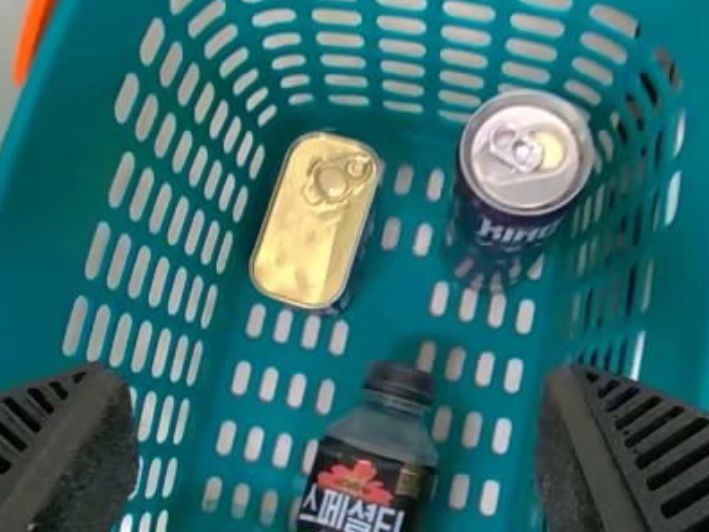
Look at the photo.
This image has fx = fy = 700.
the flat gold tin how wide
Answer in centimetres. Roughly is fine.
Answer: I'd estimate 6cm.
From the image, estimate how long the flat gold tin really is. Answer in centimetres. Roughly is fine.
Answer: About 10cm.
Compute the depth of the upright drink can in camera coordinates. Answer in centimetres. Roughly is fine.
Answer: The depth is 29cm.
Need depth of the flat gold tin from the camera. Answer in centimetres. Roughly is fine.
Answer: Looks like 39cm.
